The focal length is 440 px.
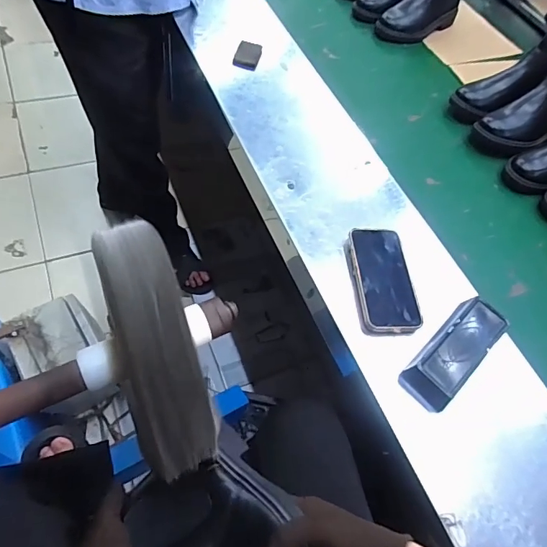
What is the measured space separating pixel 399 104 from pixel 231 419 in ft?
2.414

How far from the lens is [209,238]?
1.612 metres

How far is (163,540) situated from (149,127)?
0.937 meters

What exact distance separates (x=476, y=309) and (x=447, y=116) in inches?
19.99

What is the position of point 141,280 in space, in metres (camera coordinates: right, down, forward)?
(-0.108, 0.005, 0.356)

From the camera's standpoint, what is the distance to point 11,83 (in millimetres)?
1847

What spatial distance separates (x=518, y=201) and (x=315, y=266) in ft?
1.485

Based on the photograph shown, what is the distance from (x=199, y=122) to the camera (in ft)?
5.294

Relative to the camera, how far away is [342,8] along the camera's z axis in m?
1.085

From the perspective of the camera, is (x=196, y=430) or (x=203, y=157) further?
(x=203, y=157)

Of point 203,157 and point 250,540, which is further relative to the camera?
point 203,157

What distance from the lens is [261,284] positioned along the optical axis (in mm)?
1470

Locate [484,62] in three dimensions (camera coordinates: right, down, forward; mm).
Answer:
(534, -536, 1099)

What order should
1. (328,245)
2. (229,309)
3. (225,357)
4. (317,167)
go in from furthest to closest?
(225,357)
(317,167)
(328,245)
(229,309)

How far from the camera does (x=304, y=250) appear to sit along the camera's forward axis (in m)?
0.638

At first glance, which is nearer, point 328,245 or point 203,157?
point 328,245

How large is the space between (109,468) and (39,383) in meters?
0.367

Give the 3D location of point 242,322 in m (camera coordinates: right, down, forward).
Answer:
(-0.097, 0.153, 1.386)

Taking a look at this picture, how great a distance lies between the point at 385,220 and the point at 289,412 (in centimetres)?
33.3

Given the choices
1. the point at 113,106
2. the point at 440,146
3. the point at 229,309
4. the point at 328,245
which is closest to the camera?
the point at 229,309

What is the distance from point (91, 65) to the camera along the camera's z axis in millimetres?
924

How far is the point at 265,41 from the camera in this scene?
3.036 feet

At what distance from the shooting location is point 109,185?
4.825ft
